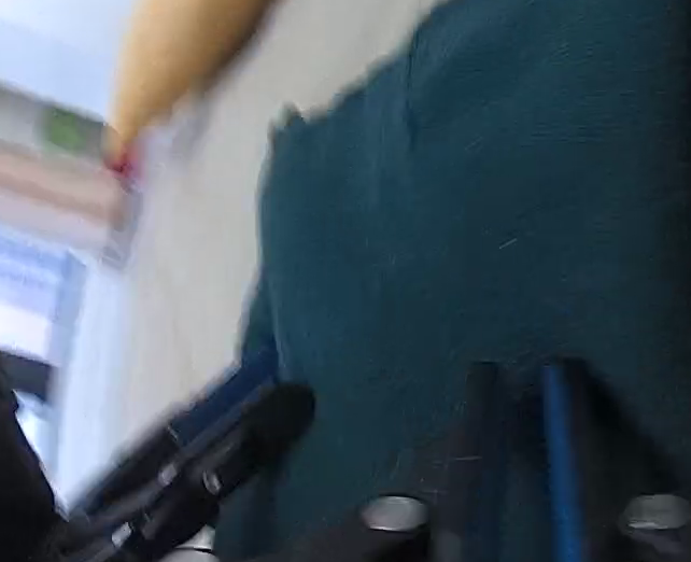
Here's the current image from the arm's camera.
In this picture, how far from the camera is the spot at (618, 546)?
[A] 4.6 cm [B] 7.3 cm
[B] 7.3 cm
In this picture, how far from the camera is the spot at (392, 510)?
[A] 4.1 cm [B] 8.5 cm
[B] 8.5 cm
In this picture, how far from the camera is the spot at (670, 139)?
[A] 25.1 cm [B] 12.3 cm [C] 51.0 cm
[B] 12.3 cm
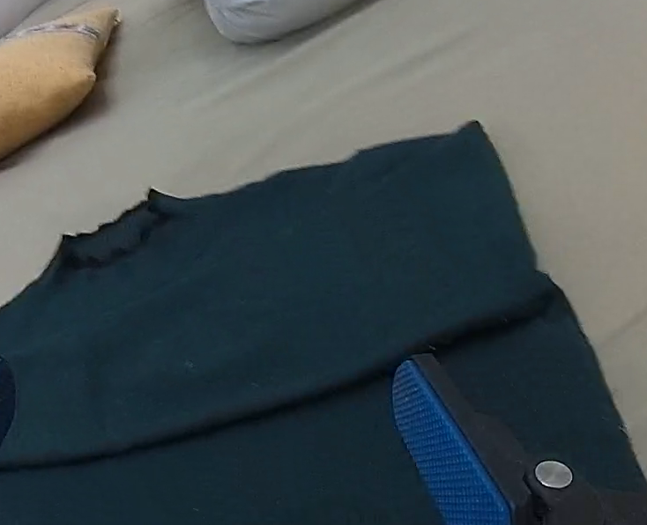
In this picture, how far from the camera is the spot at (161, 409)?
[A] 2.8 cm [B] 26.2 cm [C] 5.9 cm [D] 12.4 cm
[B] 26.2 cm
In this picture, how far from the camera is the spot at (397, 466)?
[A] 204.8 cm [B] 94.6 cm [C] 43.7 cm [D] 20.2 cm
[D] 20.2 cm
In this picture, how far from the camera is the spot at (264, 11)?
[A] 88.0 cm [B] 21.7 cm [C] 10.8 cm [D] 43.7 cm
[D] 43.7 cm
